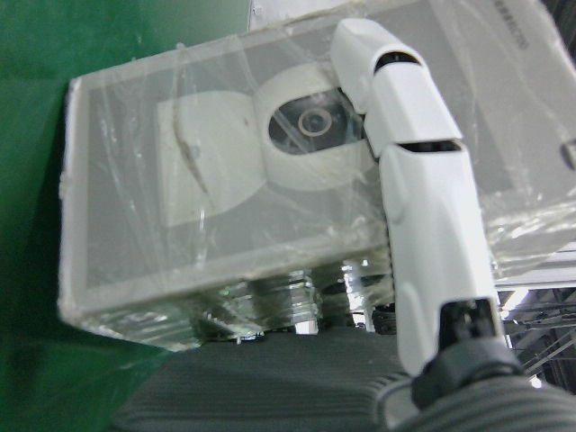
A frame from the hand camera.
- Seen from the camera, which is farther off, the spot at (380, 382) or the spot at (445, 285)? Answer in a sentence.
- Checking the spot at (380, 382) against the spot at (445, 285), the farther from the camera turns out to be the spot at (380, 382).
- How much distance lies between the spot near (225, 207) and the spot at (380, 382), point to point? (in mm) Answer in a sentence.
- A straight line from the spot near (225, 207) to the spot at (380, 382) would be 57 mm long.
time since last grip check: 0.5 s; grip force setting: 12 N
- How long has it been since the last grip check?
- It has been 0.5 s since the last grip check.
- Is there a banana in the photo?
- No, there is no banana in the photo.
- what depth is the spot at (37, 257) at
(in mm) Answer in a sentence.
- The camera sees the spot at (37, 257) at a depth of 134 mm.
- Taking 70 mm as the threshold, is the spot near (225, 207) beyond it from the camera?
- Yes
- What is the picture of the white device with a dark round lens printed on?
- The plastic-wrapped box
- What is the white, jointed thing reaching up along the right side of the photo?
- A robot finger
